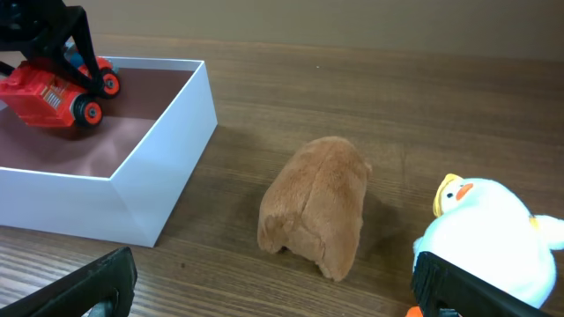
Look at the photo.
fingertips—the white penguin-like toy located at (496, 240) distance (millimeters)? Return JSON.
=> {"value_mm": 151}
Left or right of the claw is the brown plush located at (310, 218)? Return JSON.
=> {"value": "right"}
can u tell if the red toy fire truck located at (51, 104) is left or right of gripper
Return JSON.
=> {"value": "left"}
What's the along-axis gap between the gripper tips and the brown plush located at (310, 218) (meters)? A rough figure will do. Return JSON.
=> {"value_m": 0.09}
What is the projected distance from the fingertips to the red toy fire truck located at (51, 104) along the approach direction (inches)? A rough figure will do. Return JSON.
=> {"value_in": 7}
